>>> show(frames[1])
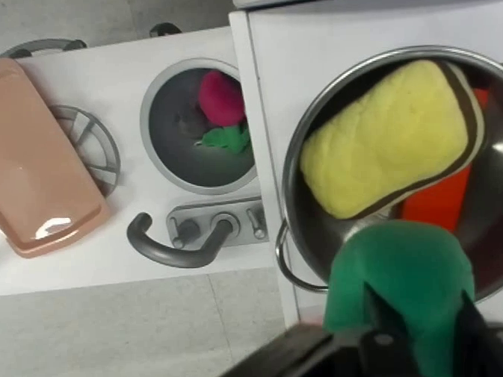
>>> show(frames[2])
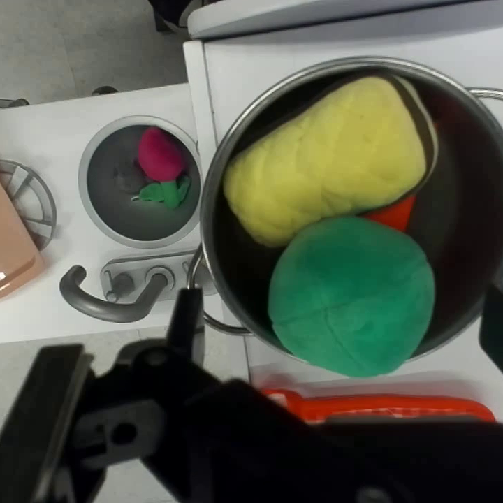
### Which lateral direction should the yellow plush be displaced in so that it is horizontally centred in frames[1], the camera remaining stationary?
left

